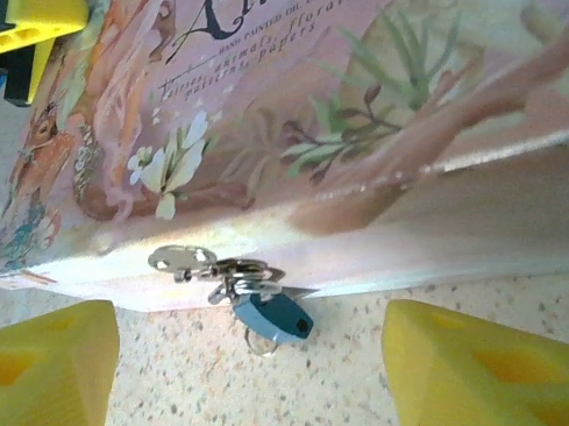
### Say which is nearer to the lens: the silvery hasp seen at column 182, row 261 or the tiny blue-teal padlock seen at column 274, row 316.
The silvery hasp.

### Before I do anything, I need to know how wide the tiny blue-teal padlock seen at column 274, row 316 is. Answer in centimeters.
1.7 centimeters.

